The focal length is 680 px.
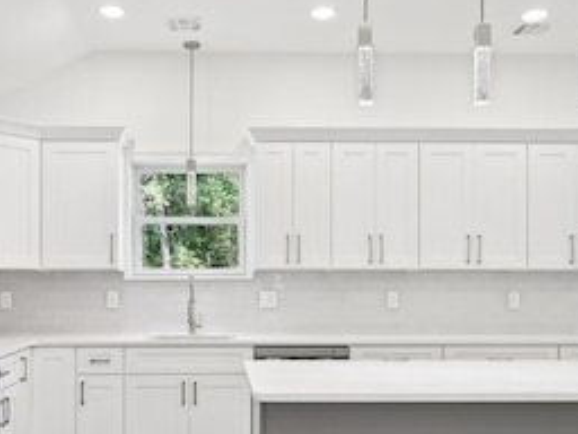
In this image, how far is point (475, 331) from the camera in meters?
5.14

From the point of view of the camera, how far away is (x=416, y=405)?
2562mm

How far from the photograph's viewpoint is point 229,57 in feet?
17.4

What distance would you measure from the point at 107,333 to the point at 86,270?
50 centimetres

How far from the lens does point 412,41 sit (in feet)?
16.9

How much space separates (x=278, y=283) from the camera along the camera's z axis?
5.13 meters

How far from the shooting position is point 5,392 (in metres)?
3.59

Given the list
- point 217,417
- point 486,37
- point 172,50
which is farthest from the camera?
point 172,50

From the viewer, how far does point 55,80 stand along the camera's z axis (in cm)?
514

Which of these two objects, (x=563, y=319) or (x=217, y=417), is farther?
(x=563, y=319)

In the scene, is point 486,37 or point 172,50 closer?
point 486,37

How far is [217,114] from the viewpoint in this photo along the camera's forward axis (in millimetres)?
5240

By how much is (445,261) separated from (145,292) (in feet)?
7.28

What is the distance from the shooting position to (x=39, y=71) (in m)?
5.02

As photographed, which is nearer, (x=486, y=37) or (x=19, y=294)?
(x=486, y=37)

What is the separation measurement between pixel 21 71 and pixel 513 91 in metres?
3.67

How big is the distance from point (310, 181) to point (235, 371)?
1444 millimetres

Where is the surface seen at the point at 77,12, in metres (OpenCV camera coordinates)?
(-1.38, -1.31, 4.49)

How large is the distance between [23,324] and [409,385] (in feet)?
11.2

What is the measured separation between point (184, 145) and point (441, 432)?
328 cm

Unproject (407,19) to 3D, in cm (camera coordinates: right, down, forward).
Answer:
(77, -128, 472)

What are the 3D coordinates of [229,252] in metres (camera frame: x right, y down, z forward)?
(-0.47, 0.28, 5.22)

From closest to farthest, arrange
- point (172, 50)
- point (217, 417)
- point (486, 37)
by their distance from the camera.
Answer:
1. point (486, 37)
2. point (217, 417)
3. point (172, 50)
